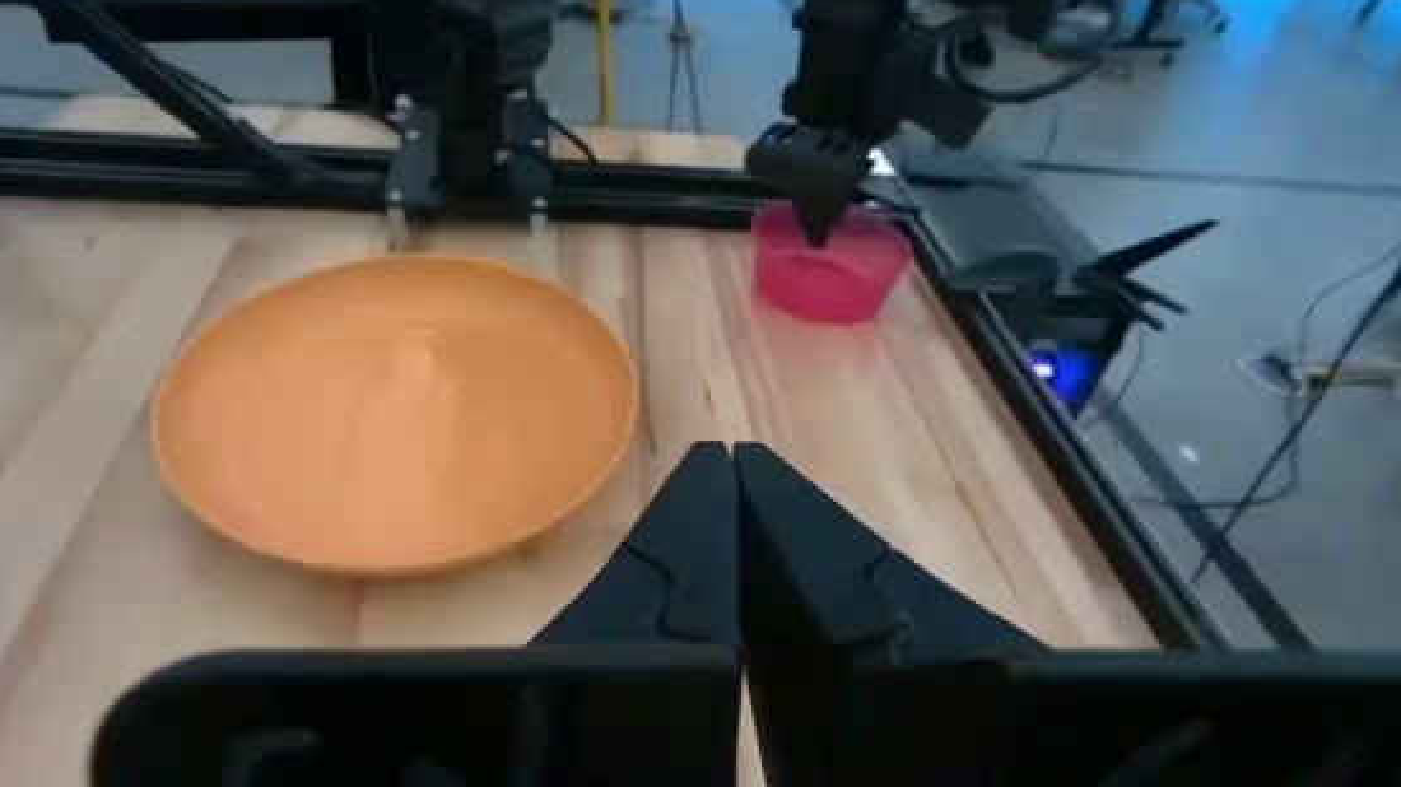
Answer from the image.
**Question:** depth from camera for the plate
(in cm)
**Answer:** 46.7 centimetres.

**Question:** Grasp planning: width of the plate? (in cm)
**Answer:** 24.0 centimetres wide.

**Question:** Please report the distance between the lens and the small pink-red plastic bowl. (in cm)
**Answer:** 58.2 centimetres or so.

